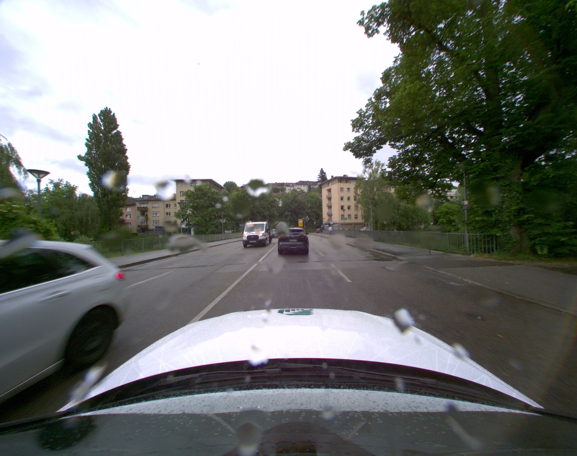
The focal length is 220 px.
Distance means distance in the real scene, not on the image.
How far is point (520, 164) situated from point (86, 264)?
1460 cm

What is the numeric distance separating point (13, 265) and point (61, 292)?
452mm

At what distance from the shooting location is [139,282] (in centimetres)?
333

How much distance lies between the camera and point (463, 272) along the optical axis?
6744 millimetres

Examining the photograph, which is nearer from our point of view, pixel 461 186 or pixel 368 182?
pixel 461 186

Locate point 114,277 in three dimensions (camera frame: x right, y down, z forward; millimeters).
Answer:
(-2410, 681, 2919)

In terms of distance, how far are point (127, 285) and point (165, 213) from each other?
79747mm

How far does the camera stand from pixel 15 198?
11.7 meters

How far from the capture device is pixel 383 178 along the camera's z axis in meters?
15.0

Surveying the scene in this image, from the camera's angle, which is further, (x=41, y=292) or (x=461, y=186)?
(x=461, y=186)

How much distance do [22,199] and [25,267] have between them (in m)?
15.3

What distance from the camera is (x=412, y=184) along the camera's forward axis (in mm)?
14707

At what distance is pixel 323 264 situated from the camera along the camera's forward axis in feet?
29.5

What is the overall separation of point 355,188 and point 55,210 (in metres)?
73.6

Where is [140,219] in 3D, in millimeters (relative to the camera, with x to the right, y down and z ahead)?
(-50573, -2219, 71866)

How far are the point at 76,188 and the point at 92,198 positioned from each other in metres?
12.8

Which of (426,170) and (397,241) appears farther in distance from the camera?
(397,241)

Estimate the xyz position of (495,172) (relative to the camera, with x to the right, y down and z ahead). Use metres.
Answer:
(8.63, -2.27, 9.16)

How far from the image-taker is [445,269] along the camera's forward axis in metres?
7.24

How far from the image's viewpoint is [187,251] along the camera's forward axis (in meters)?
16.4

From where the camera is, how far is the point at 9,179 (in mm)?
10604

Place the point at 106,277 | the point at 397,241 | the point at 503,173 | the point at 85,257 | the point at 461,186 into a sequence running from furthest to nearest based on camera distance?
the point at 397,241
the point at 461,186
the point at 503,173
the point at 106,277
the point at 85,257

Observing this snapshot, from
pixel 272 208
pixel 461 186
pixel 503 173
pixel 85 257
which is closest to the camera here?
pixel 85 257
